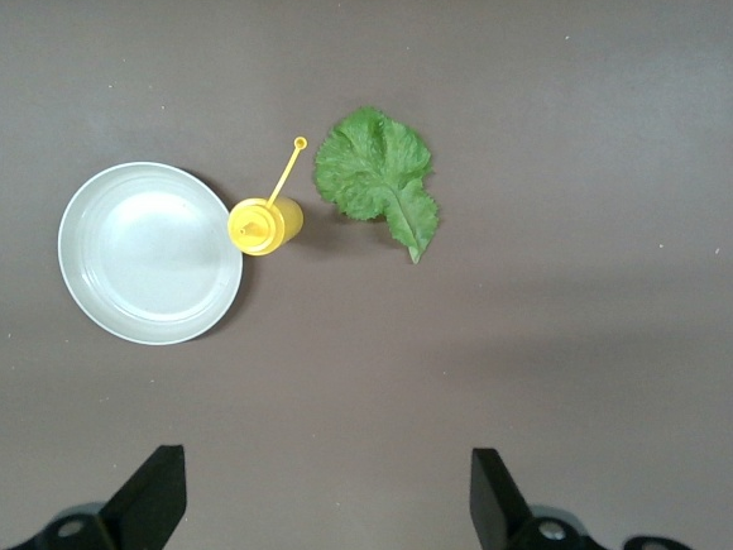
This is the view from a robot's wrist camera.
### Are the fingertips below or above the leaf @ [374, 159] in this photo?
Below.

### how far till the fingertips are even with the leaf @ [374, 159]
Approximately 36.9 centimeters.

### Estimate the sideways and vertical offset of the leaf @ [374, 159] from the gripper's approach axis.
Right 2.5 centimeters, then up 14.6 centimeters.

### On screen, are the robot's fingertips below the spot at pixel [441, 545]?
No.

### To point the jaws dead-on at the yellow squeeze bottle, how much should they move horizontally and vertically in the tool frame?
Left 7.0 centimeters, then up 7.7 centimeters.

